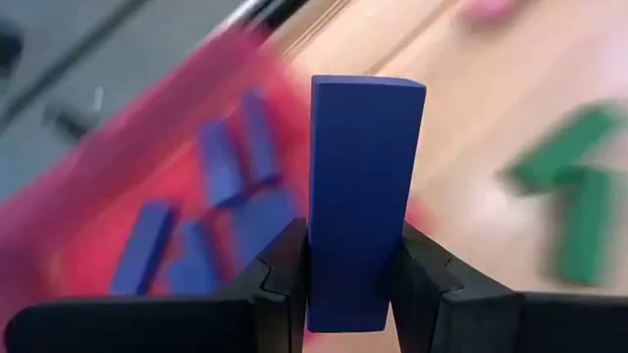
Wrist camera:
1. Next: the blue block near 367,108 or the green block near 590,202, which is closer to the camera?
blue block
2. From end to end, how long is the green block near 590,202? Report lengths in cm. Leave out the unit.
7.2
